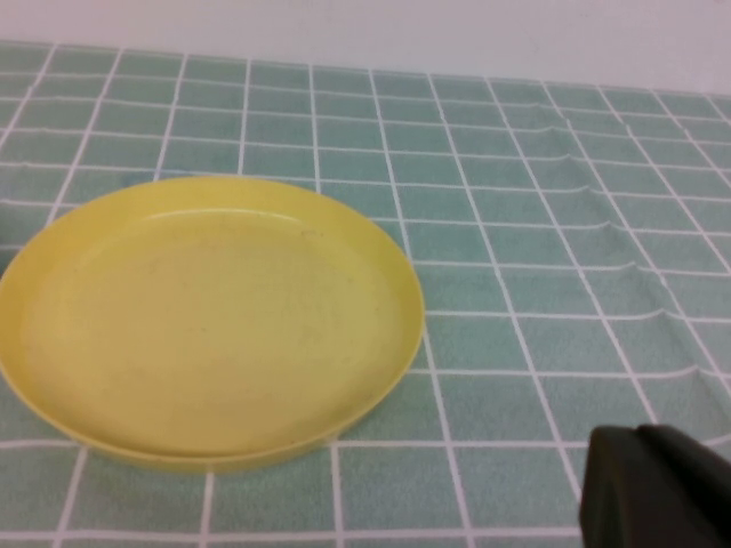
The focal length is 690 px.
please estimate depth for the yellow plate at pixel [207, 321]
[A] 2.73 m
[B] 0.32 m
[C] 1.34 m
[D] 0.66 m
[B]

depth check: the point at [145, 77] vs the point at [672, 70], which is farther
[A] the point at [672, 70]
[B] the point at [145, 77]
[A]

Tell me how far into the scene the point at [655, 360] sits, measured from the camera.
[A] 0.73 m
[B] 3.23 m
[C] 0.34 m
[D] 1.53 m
[C]

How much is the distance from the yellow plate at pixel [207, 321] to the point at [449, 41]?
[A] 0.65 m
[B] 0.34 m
[B]

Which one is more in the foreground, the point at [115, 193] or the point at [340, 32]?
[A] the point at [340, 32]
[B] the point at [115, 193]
[B]

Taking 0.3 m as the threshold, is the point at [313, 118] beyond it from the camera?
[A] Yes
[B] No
[A]

